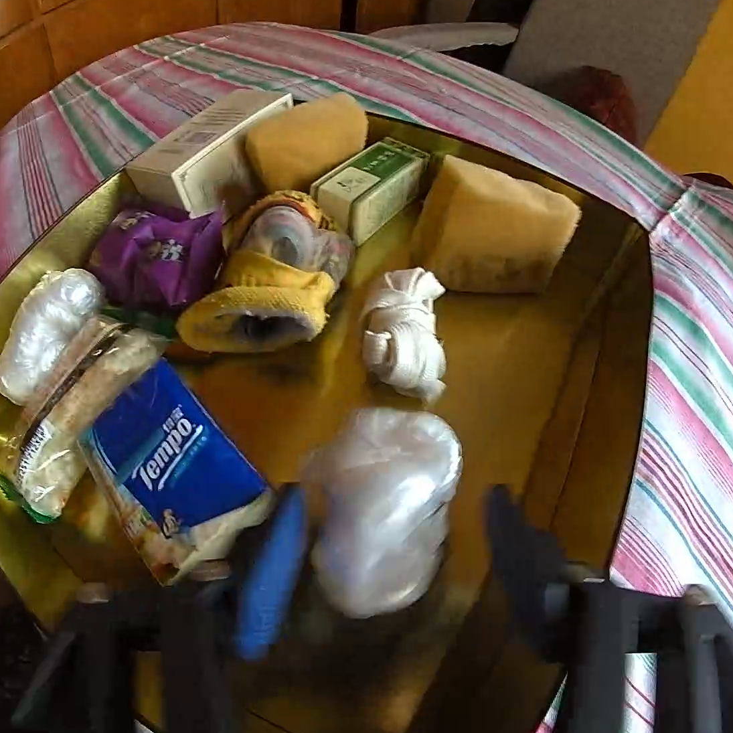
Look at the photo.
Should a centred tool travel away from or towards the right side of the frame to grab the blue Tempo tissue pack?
Away from.

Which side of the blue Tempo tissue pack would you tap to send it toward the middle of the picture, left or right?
Left.

